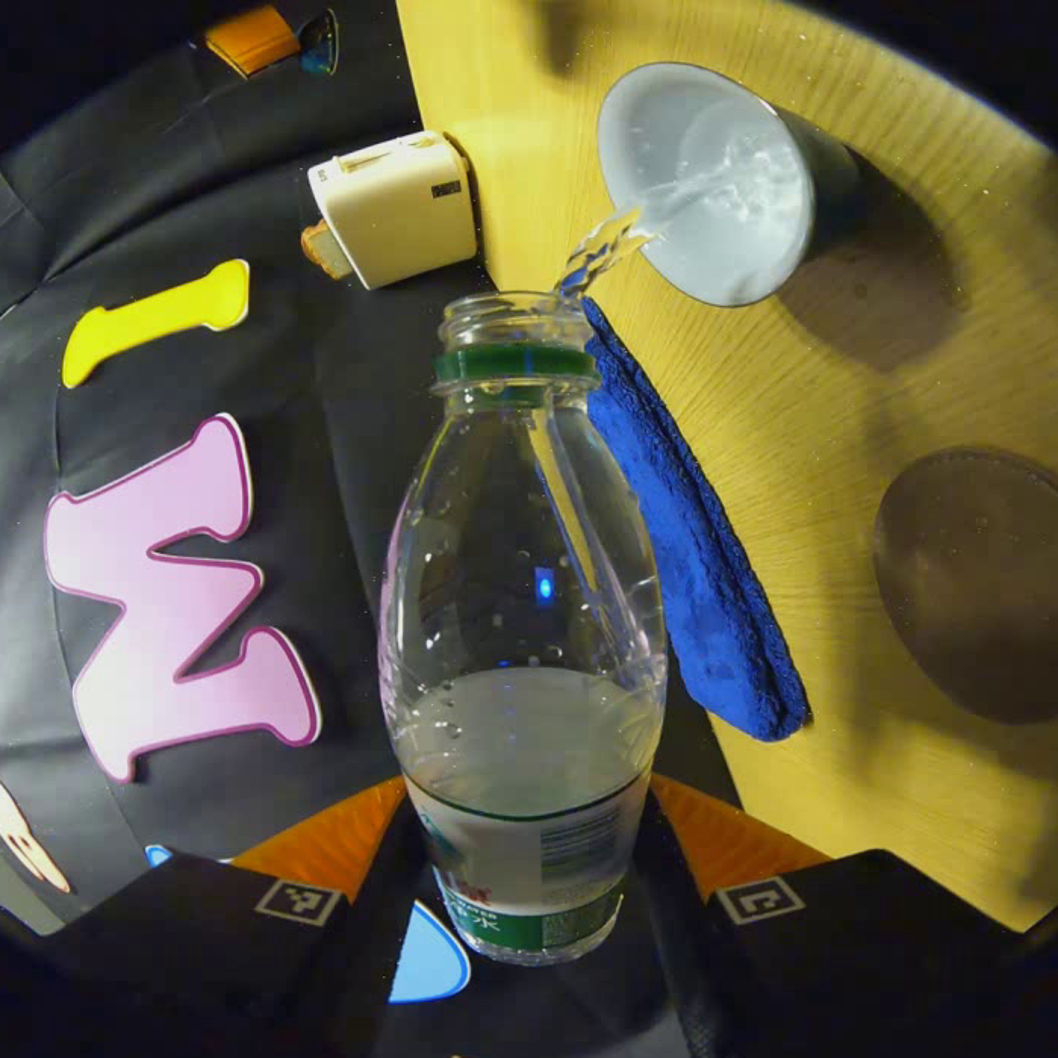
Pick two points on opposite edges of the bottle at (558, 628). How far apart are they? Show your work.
True size ≈ 5.5 cm
Edges: (380, 628), (663, 628)
Apparent size = 663 - 380 = 283 px
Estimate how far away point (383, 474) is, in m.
0.448
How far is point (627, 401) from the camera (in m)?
0.282
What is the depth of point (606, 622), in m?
0.085
